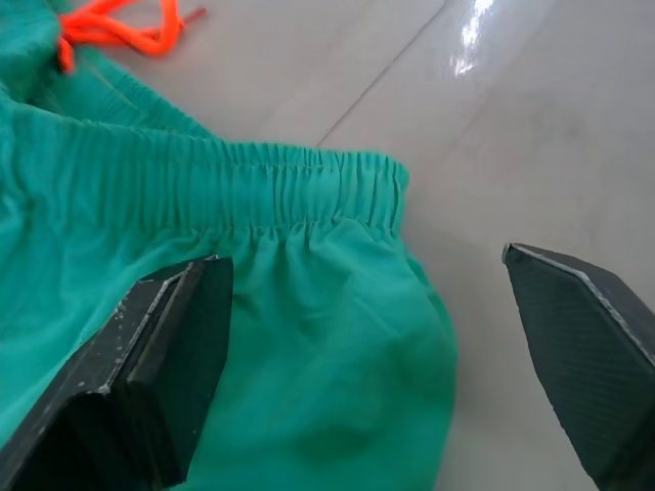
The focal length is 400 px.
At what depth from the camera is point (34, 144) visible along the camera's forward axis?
0.321 ft

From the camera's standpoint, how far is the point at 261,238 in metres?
0.108

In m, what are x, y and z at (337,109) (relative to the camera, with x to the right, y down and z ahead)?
(0.003, -0.050, 0.150)

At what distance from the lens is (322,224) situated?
10.9 cm

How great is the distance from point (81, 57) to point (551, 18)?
0.593 ft

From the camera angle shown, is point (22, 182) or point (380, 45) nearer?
point (22, 182)

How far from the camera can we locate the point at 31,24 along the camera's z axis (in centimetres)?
14.0

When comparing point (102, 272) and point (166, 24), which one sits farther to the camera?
point (166, 24)

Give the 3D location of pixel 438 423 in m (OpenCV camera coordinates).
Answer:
(0.024, 0.039, 0.087)

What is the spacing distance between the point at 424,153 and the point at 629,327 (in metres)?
0.090

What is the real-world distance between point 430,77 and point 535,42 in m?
0.044

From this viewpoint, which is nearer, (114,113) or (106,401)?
(106,401)

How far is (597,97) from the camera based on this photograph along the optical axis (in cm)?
14.2

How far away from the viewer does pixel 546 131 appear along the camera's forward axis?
13.8cm

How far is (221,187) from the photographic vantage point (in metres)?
0.108

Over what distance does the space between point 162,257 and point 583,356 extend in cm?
9.5

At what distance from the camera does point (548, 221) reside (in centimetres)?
12.5

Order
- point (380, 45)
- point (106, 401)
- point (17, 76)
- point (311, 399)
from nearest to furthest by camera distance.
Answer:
1. point (106, 401)
2. point (311, 399)
3. point (17, 76)
4. point (380, 45)

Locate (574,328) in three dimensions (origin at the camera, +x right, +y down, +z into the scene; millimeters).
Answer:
(44, 15, 72)

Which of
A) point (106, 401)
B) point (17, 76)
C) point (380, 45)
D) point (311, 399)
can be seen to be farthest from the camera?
point (380, 45)

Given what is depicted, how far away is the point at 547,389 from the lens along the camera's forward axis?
3.23 inches

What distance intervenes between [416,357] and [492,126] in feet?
0.308

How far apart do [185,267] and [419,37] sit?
0.451 feet
